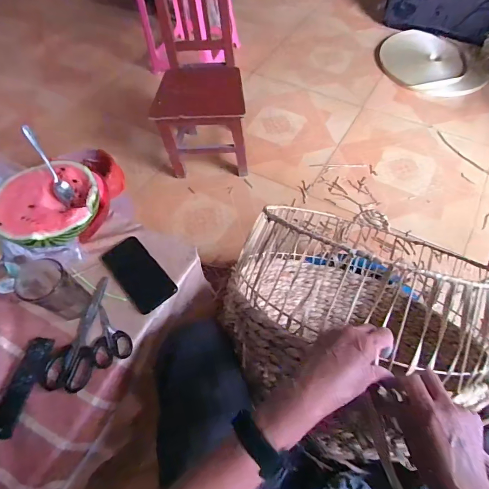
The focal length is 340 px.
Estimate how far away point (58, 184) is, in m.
0.625
